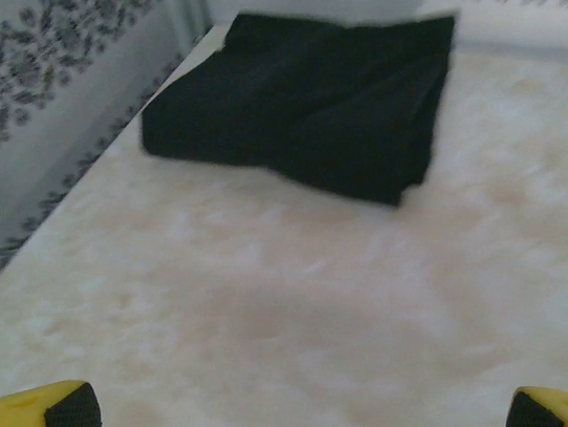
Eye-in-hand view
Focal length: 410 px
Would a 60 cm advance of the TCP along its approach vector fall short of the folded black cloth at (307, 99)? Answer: no
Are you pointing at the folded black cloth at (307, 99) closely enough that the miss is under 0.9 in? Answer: no
